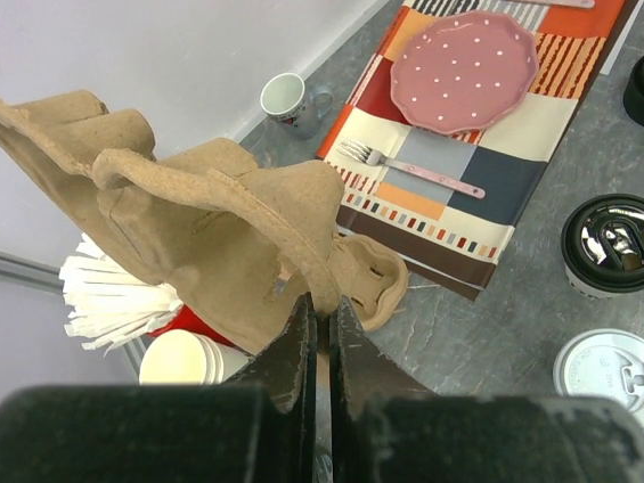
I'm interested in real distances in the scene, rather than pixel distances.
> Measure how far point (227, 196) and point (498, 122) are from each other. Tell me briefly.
Just about 0.554 m.
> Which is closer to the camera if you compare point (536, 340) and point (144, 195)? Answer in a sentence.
Point (144, 195) is closest.
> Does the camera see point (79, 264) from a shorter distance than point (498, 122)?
yes
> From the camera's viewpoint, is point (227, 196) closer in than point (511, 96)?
yes
